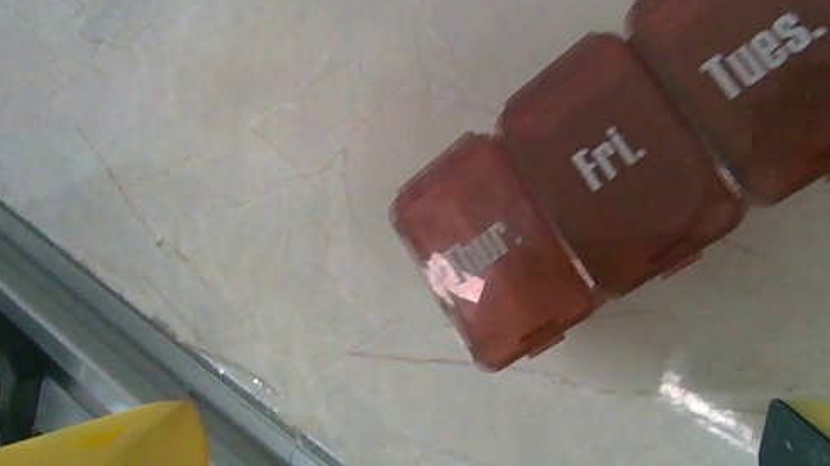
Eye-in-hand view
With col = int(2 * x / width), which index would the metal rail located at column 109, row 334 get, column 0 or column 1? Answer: column 0
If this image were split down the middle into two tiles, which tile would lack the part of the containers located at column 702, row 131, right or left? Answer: left
